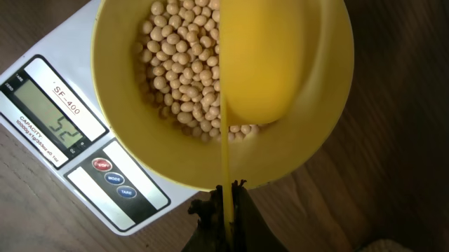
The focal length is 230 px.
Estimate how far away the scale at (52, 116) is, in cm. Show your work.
True span ≈ 15.7 cm
Opposite edges: (40, 41), (135, 231)
Apparent span = √((135 − 40)² + (231 − 41)²) = 212 px
Depth = focal length × true span ÷ apparent span = 230 × 15.7 ÷ 212 = 17.0 cm
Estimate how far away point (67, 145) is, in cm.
16.8
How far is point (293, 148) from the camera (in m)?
0.124
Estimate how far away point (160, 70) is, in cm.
12.5
